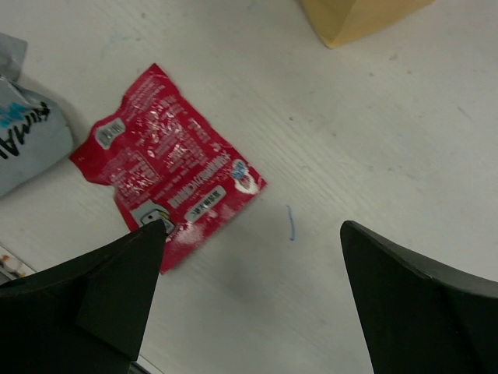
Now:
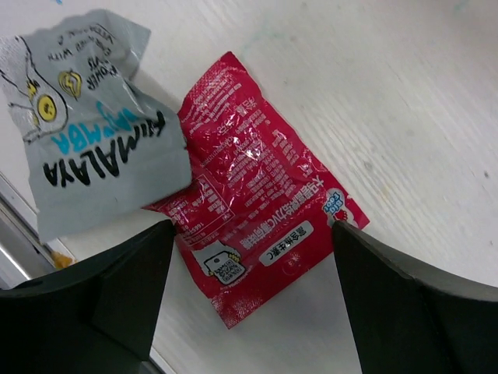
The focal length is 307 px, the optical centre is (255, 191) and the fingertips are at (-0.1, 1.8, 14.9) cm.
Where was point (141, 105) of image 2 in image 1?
[27, 99]
